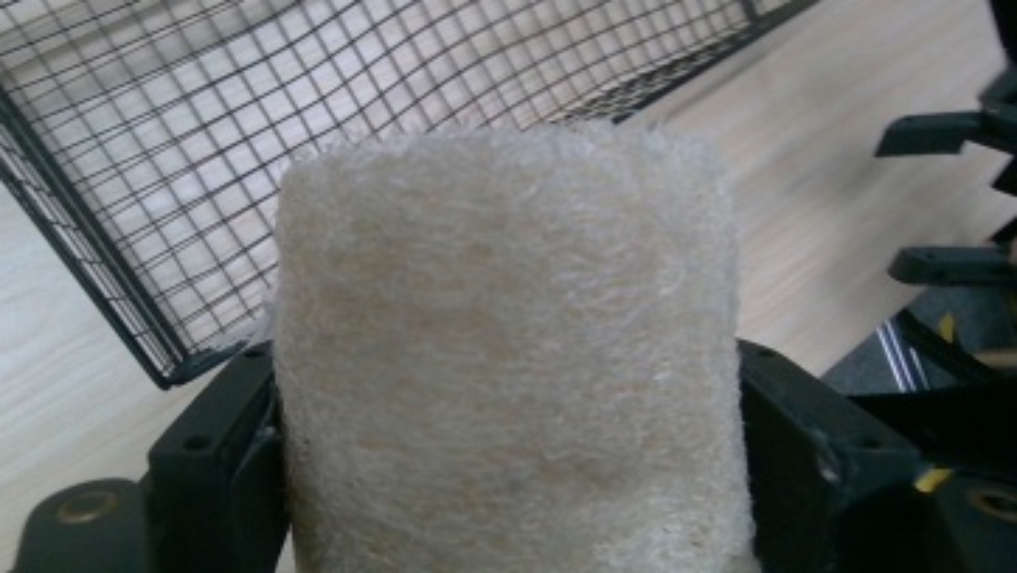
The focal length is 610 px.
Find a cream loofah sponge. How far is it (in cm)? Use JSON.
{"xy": [509, 408], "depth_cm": 6.6}
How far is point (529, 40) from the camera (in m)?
0.30
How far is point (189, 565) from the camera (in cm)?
6.9
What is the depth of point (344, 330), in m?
0.07
